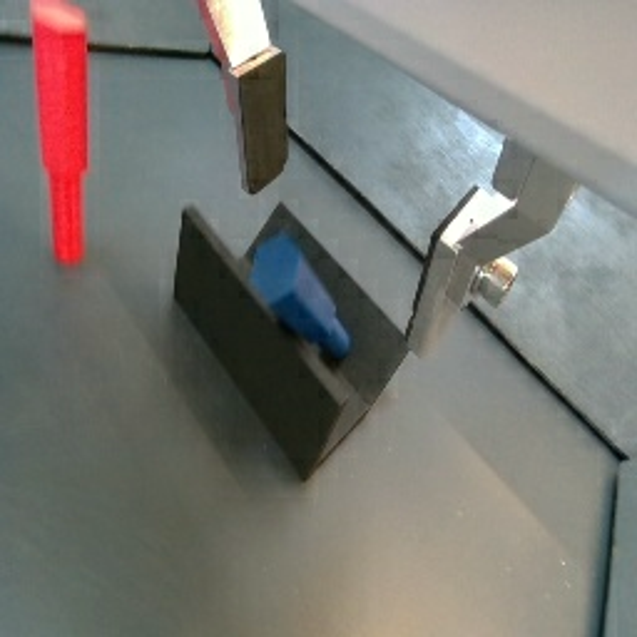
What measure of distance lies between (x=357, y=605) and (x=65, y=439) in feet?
0.461

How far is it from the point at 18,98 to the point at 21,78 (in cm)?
2.9

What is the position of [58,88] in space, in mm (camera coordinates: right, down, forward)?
(-116, -80, 177)

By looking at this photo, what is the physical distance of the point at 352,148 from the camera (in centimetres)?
42.5

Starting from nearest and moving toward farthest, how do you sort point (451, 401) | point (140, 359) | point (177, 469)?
point (177, 469), point (140, 359), point (451, 401)

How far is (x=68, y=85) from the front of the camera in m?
0.178

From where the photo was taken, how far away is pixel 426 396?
0.895 ft

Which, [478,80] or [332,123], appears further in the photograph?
[332,123]

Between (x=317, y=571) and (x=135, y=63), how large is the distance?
42.6 centimetres

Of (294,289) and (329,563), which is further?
(329,563)

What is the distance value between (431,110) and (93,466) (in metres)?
0.393

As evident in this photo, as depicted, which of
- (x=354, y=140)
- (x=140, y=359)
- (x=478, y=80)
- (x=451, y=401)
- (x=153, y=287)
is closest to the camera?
(x=478, y=80)

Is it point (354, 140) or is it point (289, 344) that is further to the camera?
point (354, 140)

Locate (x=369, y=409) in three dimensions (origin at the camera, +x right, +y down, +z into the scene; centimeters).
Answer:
(3.6, 4.1, 24.0)

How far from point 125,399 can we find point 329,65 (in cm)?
38.0

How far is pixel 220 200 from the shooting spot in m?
0.323

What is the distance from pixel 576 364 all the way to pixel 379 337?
206 mm

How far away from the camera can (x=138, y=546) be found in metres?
0.156

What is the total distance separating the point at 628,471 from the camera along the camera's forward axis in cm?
28.5

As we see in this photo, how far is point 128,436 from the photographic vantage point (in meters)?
0.181

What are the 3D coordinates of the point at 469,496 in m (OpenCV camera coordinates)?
(0.096, 0.079, 0.234)

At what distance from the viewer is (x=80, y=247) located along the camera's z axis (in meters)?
0.229

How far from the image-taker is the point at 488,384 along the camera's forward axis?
0.309 m
